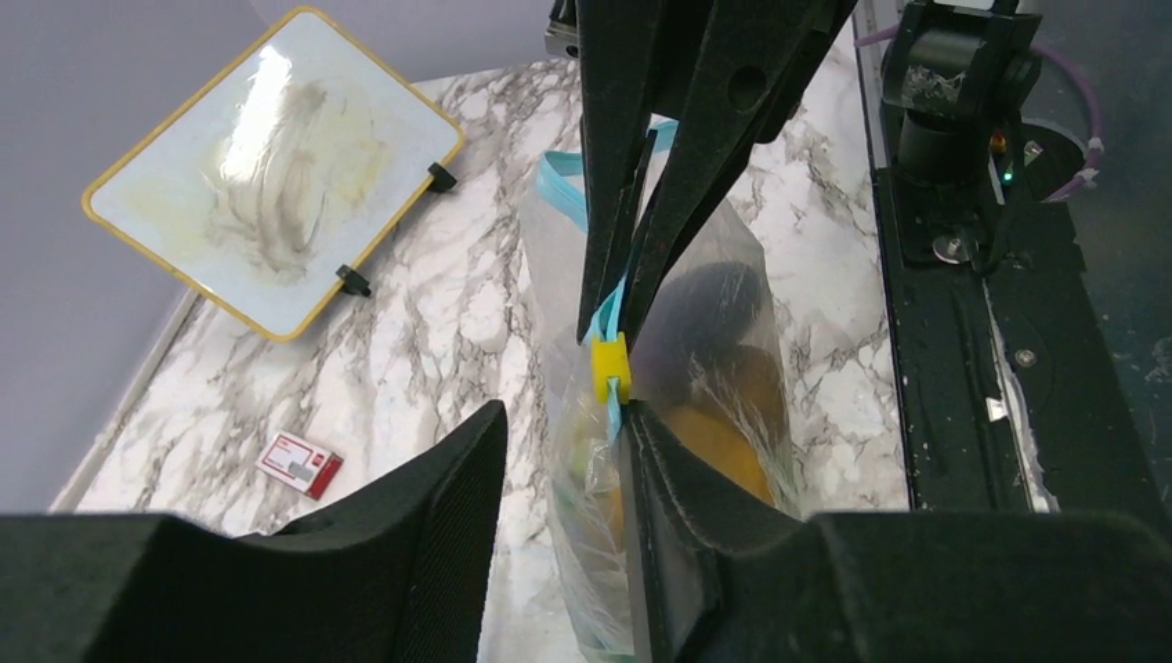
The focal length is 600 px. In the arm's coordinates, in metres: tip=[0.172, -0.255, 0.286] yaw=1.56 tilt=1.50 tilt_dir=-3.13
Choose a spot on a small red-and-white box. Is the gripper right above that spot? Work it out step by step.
Small red-and-white box: at (295, 462)
Going straight down, the gripper lands at: (701, 618)
Offset right in the picture ≈ -0.318 m
Offset up in the picture ≈ 0.134 m
Picture right, in the arm's axes = (cos(yaw), sin(yaw)) = (cos(1.56), sin(1.56)) = (0.011, 1.000)
Picture up, in the arm's axes = (-sin(yaw), cos(yaw)) = (-1.000, 0.011)
Move = offset right × picture right + offset up × picture up = -0.318 × (0.011, 1.000) + 0.134 × (-1.000, 0.011) = (-0.137, -0.317) m
Target = tip + move = (0.172, -0.255) + (-0.137, -0.317) = (0.035, -0.572) m
Distance to move = √((-0.137)² + (-0.317)²) = 0.345 m
Lined up (within 0.02 m)? 0.345 ≥ 0.02, so no
